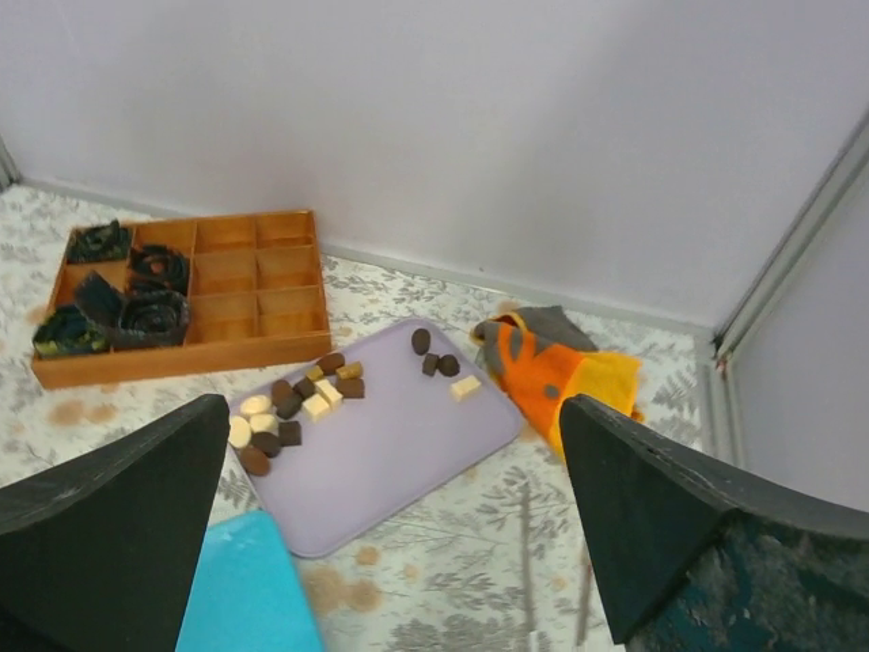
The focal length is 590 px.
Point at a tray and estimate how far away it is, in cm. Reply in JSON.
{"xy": [402, 438], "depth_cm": 67.2}
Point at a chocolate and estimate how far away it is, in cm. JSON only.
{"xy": [422, 338], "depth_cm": 75.5}
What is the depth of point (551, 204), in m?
0.768
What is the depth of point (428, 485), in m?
0.634
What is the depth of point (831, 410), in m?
0.570
